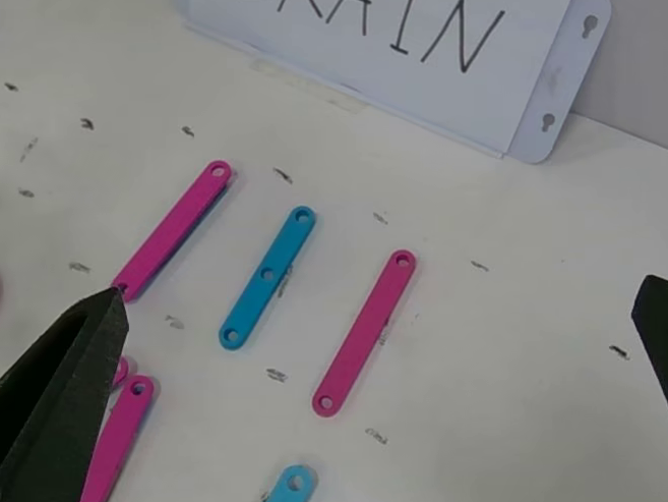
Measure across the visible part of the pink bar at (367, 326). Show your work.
Physical size ≈ 13.1 cm
Edge pixels: (319, 415), (409, 252)
Size in pixels = sqrt((409 - 319)^2 + (415 - 252)^2) = 186 px
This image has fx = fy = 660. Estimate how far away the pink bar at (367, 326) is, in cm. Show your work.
Distance from the camera = focal length * physical size / size in pixels = 660 * 13.1 / 186 = 46.5 cm
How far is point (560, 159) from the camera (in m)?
0.485
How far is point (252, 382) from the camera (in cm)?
43.8
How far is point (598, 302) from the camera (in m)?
0.441
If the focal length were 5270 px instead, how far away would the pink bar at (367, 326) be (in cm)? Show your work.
Distance from the camera = focal length * physical size / size in pixels = 5270 * 13.1 / 186 = 371.2 cm
